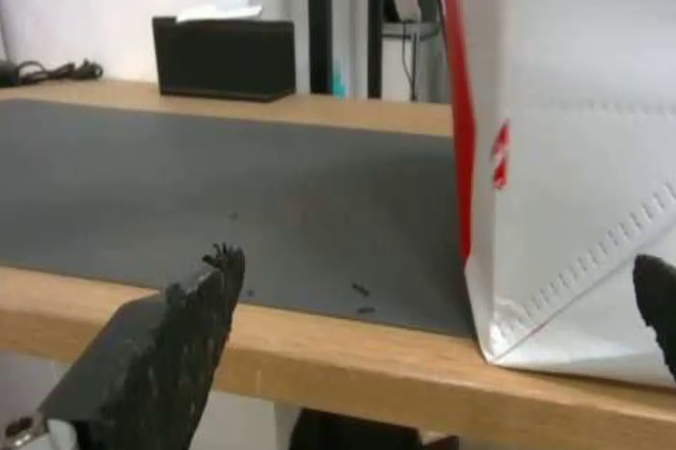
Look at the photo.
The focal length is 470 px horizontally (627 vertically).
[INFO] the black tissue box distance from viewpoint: 77.3 centimeters
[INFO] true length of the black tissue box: 22.9 centimeters
